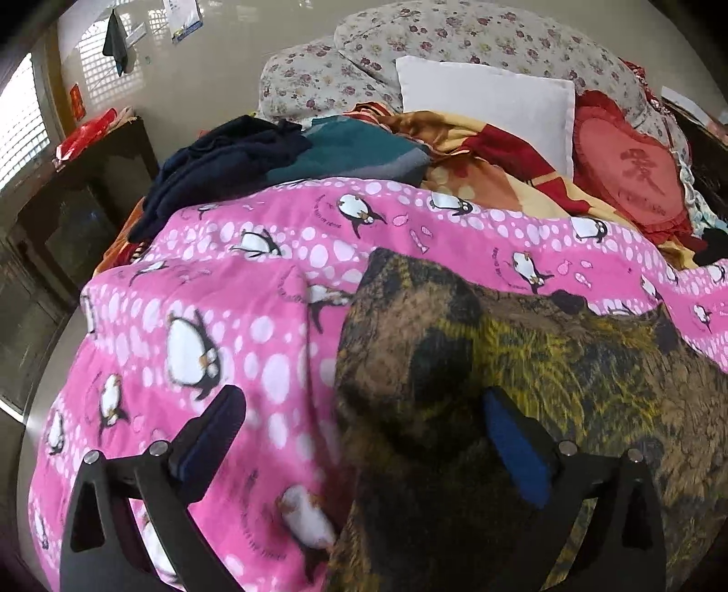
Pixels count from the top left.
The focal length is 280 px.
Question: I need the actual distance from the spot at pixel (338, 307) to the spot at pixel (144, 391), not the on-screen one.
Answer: approx. 15.5 centimeters

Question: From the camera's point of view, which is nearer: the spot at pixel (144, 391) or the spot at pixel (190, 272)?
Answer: the spot at pixel (144, 391)

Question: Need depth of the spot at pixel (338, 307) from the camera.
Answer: approx. 14.6 centimeters

